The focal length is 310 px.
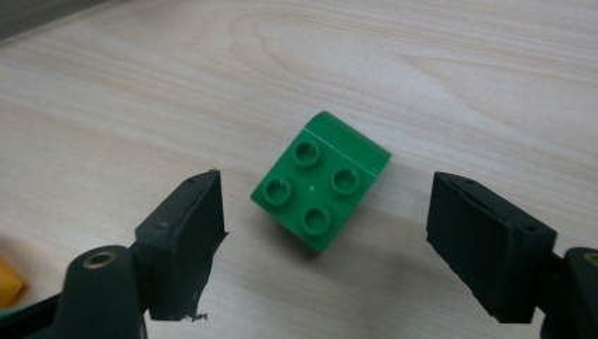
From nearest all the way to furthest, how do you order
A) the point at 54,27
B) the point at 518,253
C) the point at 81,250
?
the point at 518,253 < the point at 81,250 < the point at 54,27

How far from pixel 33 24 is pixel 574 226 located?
0.26 m

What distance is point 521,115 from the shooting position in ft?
0.41

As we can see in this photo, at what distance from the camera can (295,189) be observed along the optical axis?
0.11 m

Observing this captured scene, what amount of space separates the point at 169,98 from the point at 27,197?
0.08 meters

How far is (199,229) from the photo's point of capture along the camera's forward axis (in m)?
0.08

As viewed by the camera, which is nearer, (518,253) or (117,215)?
(518,253)

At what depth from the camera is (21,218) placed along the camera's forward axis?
5.37 inches

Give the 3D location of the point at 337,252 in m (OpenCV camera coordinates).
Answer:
(0.015, 0.032, 0.120)

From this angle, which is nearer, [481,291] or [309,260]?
[481,291]

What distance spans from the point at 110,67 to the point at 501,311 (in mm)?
181

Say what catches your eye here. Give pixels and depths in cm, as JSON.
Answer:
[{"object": "green brick", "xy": [320, 182], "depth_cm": 10.5}]

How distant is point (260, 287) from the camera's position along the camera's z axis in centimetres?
11.9

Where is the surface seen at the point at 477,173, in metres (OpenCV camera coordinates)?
(0.071, 0.002, 0.122)

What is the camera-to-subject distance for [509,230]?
0.208 ft

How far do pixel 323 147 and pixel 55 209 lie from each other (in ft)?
0.41

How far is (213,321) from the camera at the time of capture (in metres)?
0.12

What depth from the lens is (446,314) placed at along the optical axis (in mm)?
111
